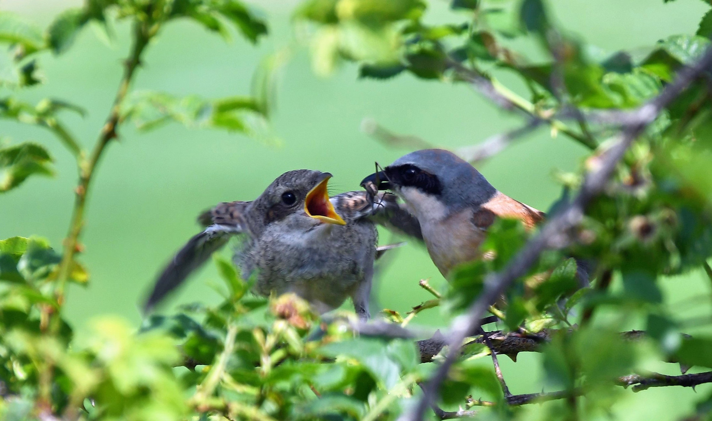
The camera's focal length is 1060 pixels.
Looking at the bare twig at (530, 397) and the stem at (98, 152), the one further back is the bare twig.
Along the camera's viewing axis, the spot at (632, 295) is 27 cm out.
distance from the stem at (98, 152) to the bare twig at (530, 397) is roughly 17 cm
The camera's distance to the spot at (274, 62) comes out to 28 cm.
